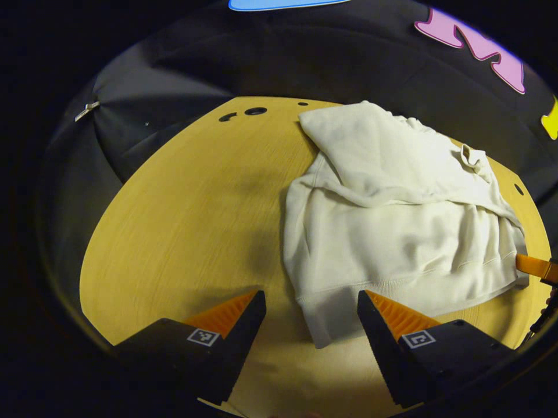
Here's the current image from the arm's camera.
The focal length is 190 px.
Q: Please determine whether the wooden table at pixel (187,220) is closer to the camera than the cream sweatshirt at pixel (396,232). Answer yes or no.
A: No.
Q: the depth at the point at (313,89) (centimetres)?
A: 37.8 centimetres.
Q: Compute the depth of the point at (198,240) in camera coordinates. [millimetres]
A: 189 millimetres.
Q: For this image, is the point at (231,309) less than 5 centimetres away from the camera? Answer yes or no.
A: No.
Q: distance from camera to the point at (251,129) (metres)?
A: 0.328 metres.
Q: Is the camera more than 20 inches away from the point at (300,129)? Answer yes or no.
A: No.
